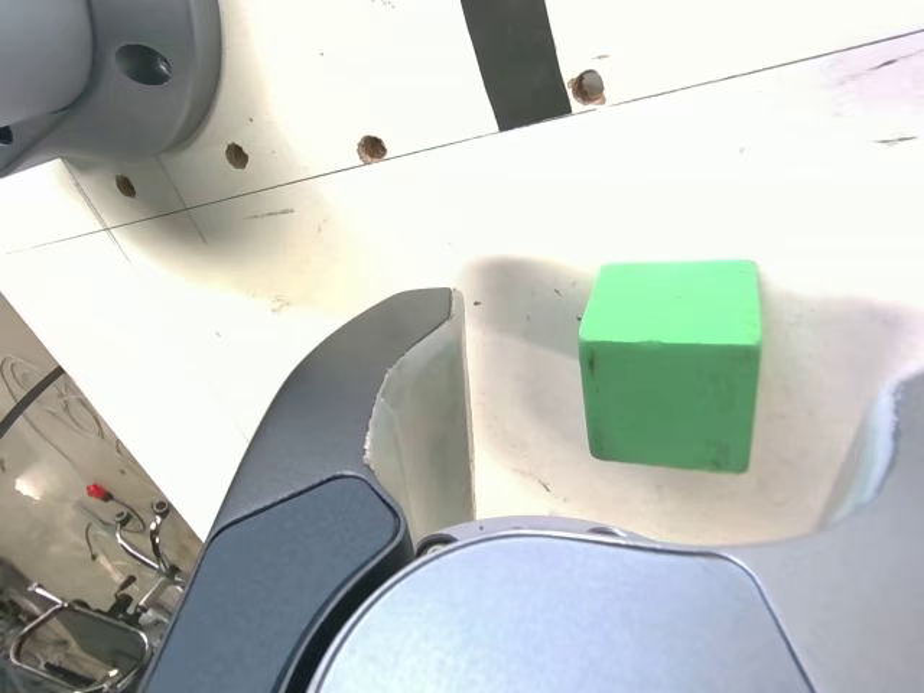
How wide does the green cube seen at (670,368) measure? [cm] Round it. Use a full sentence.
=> The green cube seen at (670,368) measures 4 cm across.
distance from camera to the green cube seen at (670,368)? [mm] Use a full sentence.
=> The green cube seen at (670,368) has a depth from the camera of 128 mm.
